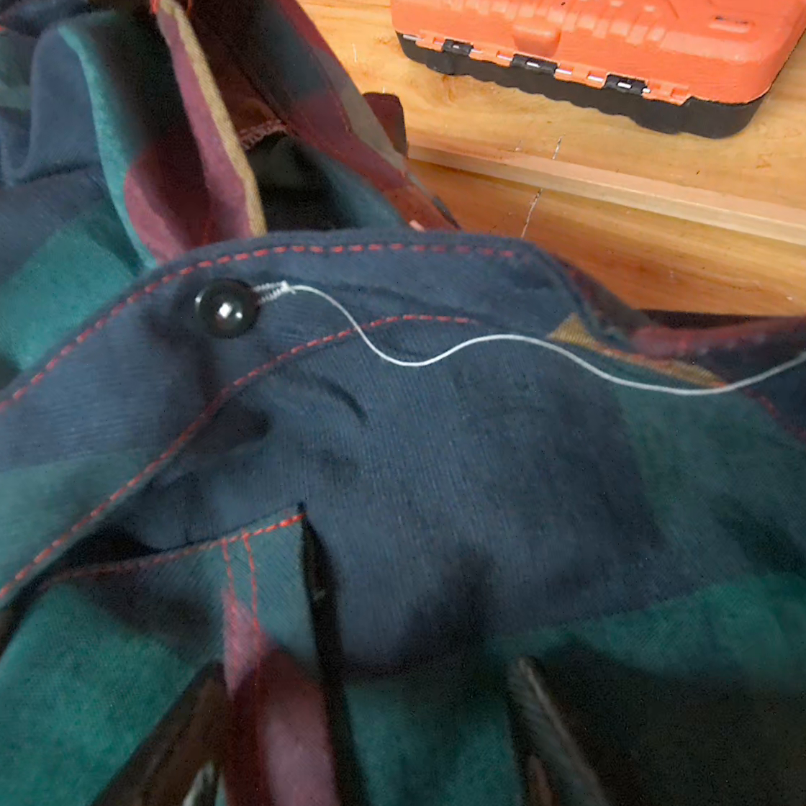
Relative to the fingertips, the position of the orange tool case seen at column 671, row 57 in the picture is higher.
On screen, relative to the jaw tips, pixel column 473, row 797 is lower.
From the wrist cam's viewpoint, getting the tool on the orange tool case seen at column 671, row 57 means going up.
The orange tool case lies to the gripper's right.
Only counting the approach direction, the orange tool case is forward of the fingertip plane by 27.4 cm.
